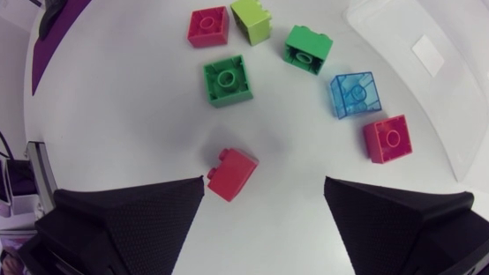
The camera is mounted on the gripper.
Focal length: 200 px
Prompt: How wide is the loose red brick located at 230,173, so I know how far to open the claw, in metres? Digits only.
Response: 0.022

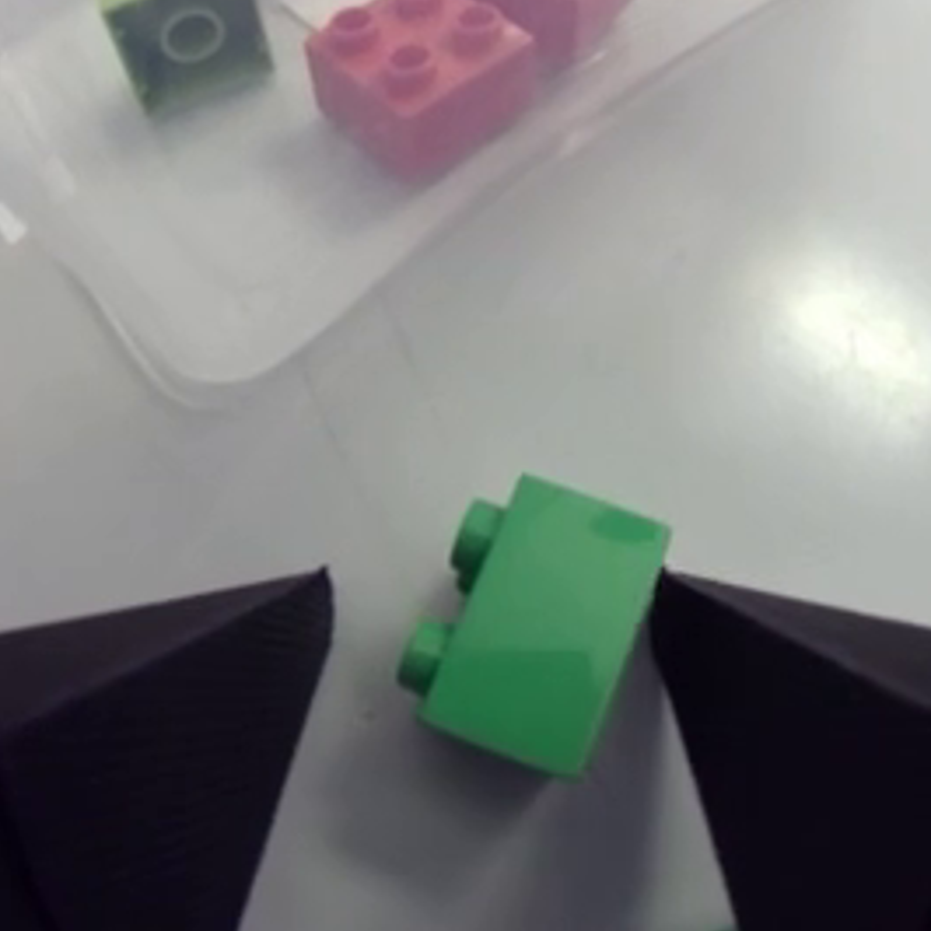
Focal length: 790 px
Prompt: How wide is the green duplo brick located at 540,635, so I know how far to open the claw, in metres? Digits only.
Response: 0.020

